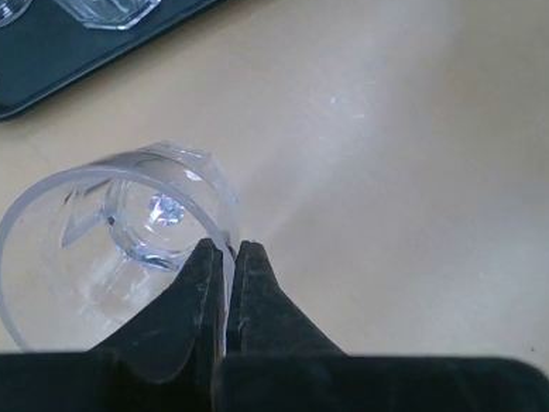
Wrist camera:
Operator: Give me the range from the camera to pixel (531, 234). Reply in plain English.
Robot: Approximately 31.0 cm.
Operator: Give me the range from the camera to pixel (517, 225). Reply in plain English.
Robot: Approximately 31.1 cm.
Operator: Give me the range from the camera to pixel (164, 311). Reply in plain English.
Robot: Approximately 9.4 cm.
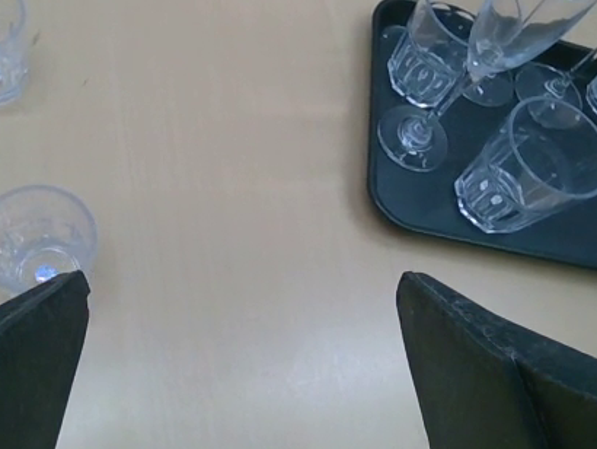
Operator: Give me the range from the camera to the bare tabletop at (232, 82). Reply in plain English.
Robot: Approximately 46.2 cm.
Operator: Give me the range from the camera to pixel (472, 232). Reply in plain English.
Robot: Approximately 47.2 cm.
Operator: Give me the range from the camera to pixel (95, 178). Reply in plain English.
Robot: Approximately 39.6 cm.
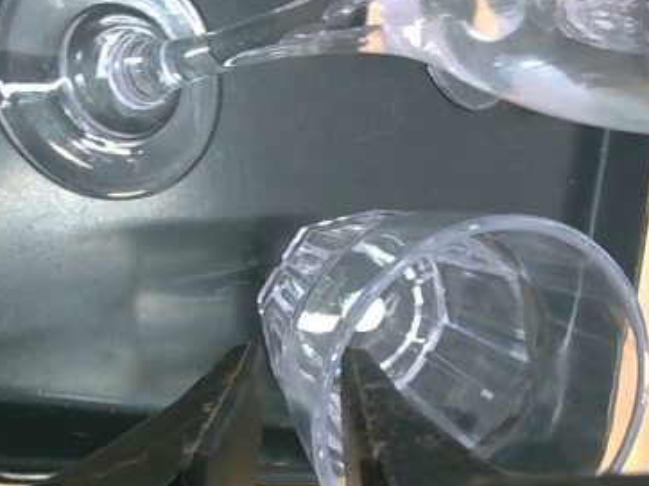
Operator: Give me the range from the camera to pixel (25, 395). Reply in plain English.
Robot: Approximately 17.1 cm.
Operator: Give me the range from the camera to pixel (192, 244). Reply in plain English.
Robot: Approximately 20.5 cm.
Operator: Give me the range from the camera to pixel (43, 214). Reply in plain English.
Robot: Approximately 17.4 cm.
